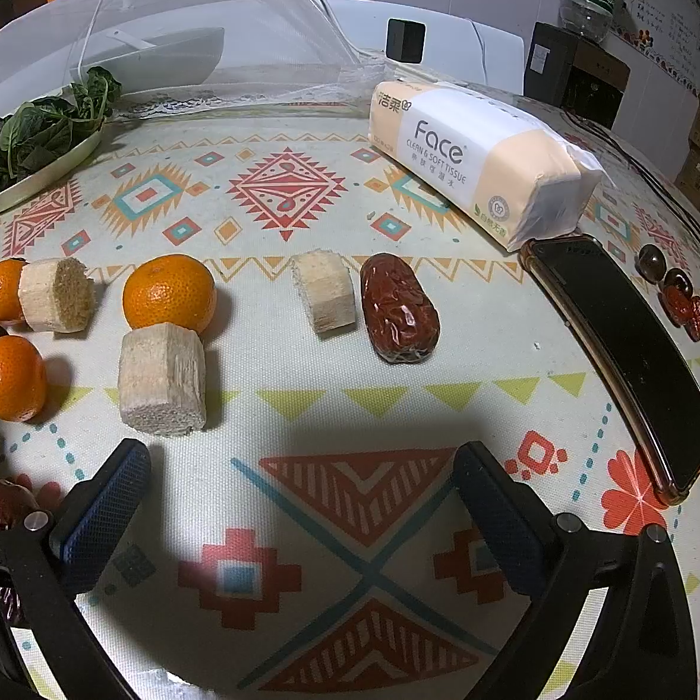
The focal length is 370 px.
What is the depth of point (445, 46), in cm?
57.2
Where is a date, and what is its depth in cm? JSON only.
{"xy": [401, 317], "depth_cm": 12.0}
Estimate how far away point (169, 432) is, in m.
0.119
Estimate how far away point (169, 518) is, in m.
0.102
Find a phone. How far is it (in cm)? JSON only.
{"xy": [566, 277], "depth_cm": 15.1}
